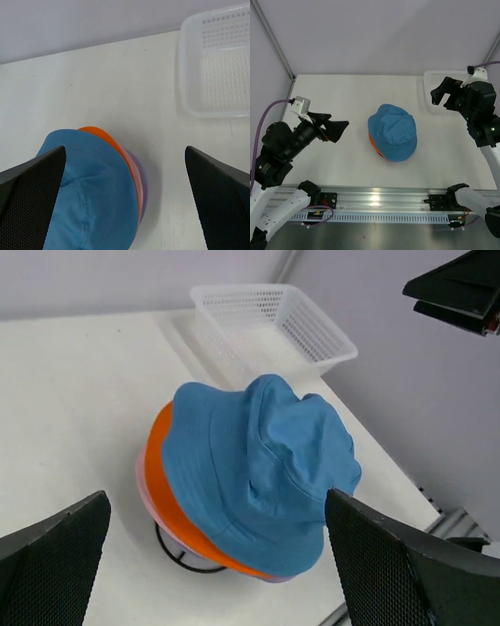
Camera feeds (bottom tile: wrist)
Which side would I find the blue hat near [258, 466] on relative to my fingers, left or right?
Right
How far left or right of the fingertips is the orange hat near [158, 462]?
58 mm to the left
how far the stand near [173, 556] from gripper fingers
378 mm
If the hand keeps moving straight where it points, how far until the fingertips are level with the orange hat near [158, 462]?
151 mm
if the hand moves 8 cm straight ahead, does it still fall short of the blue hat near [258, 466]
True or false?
True
